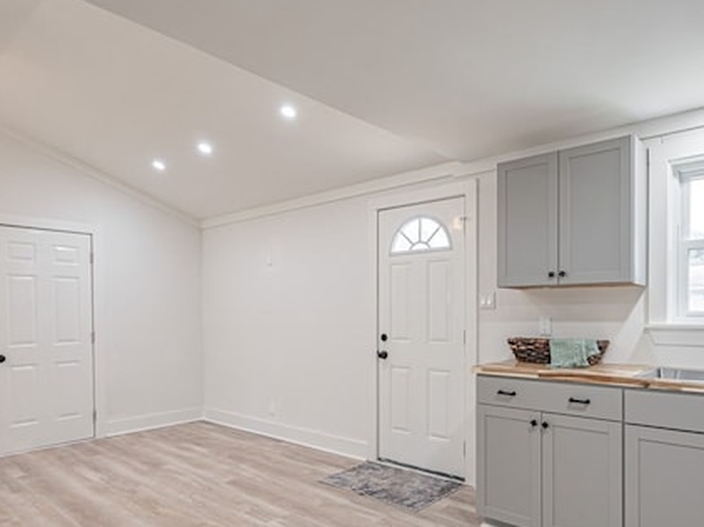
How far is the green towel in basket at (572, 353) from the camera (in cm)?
286.1
